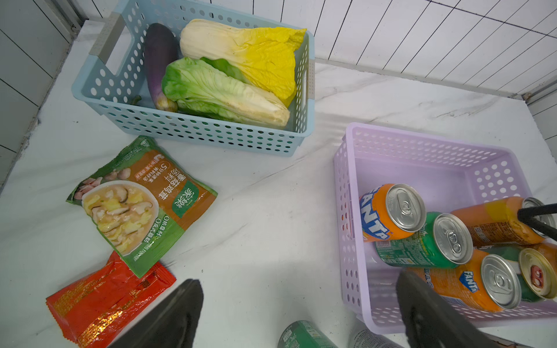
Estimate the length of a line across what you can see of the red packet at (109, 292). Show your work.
True size ~ 6.6 cm
Edges: (95, 272), (129, 321)
Size in the image = sqrt((129 - 95)**2 + (321 - 272)**2) = 60 px
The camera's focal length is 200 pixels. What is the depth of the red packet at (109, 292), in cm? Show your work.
Depth = focal length * true size / size in the image = 200 * 6.6 / 60 = 22.0 cm
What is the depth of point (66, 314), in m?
0.204
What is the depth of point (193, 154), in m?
0.309
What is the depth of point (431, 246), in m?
0.226
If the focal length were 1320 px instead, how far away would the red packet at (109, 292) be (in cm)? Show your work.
Depth = focal length * true size / size in the image = 1320 * 6.6 / 60 = 145.2 cm
